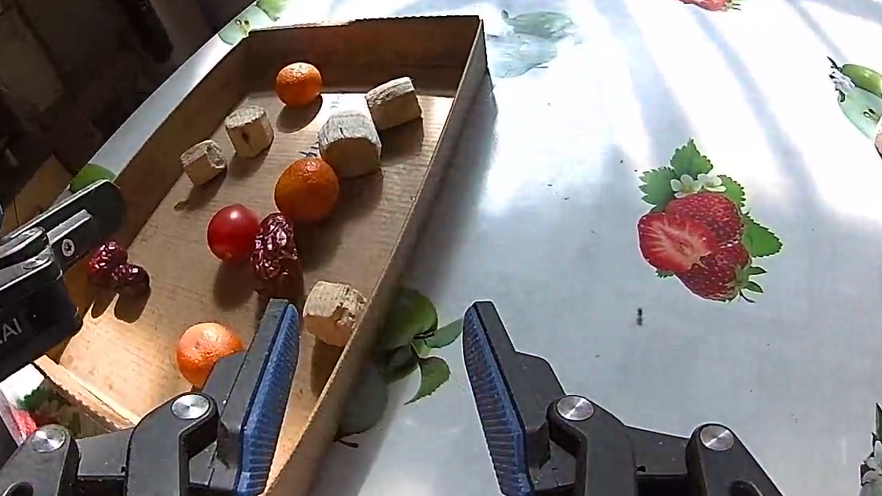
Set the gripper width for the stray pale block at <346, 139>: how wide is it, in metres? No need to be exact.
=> About 0.03 m
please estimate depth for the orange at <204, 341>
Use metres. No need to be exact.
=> About 0.20 m
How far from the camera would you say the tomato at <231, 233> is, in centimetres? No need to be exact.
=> About 24 cm
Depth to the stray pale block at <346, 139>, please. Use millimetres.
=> About 261 mm
